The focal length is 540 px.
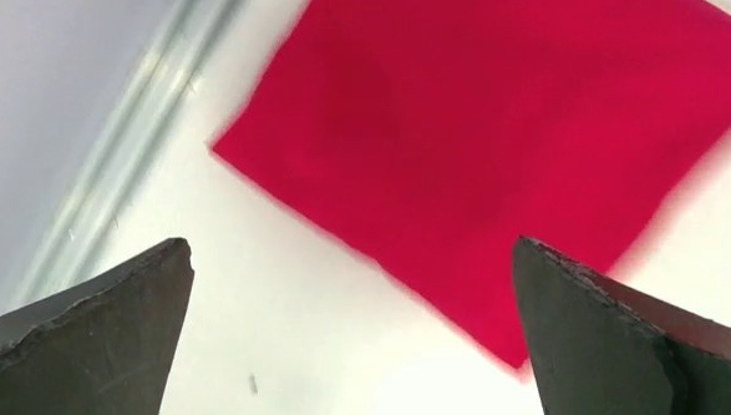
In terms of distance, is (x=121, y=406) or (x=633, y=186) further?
(x=633, y=186)

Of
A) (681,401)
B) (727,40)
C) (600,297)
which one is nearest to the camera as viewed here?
(681,401)

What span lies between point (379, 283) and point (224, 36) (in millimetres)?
191

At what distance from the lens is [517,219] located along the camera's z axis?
320 millimetres

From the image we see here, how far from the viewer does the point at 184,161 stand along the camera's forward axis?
36.0cm

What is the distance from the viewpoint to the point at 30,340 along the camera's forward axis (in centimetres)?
7.8

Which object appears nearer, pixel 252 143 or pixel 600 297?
pixel 600 297

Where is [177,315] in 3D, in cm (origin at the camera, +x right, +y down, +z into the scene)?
(-4.8, 2.7, 13.6)

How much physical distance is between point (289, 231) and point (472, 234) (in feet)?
0.380

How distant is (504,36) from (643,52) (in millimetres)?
76

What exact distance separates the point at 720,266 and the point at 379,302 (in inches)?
7.73

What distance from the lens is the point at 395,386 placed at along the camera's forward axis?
34.6cm

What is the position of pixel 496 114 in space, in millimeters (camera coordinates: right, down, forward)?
(77, -55, 317)

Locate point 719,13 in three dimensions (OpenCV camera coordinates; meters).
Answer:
(0.192, -0.106, 0.287)

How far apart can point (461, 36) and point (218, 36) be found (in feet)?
0.524

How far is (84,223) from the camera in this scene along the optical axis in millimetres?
376

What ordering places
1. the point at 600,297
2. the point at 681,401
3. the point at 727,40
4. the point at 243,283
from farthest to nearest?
the point at 243,283 > the point at 727,40 > the point at 600,297 > the point at 681,401

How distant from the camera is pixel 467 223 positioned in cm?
32.6

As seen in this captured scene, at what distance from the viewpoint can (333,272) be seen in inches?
13.61

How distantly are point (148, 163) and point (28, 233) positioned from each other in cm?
10.2

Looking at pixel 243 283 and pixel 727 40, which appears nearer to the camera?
pixel 727 40

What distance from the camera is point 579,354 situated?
105mm

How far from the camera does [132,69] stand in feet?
1.201
